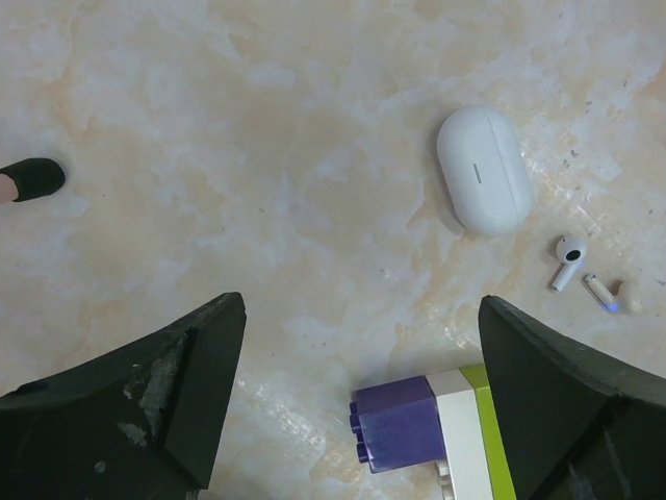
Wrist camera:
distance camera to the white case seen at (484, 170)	0.217 m
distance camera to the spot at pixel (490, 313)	0.132 m
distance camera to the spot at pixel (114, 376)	0.083 m
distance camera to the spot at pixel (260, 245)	0.247 m
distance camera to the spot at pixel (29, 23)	0.245 m
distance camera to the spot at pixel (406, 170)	0.242 m
